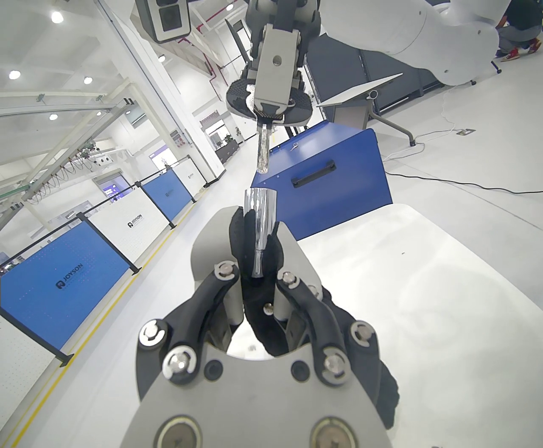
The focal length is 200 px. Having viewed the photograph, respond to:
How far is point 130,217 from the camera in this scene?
11.586 ft

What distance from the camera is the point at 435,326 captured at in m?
0.30

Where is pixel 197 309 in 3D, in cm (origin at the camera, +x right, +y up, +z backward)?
(-2.2, -2.9, -7.2)

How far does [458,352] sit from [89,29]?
20.891 feet

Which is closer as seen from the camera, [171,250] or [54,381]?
[54,381]

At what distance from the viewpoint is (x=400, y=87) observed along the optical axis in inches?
135.30

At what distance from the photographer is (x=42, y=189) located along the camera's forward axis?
4.59m

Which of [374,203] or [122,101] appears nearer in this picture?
[374,203]

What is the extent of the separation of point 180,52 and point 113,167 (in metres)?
3.84

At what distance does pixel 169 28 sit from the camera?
0.507 ft

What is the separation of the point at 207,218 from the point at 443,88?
4.76 metres

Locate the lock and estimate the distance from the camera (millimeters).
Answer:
[259, 212], 120 millimeters

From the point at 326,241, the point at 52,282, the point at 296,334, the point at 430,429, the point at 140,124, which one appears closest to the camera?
the point at 296,334

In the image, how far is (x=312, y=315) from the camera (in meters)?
0.07

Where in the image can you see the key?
(262, 148)

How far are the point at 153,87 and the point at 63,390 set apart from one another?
5700mm

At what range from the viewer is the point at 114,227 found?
3.19 m

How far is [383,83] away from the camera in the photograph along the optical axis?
70.79 inches

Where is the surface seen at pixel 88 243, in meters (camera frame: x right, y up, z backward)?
(-2.375, -0.215, -2.718)
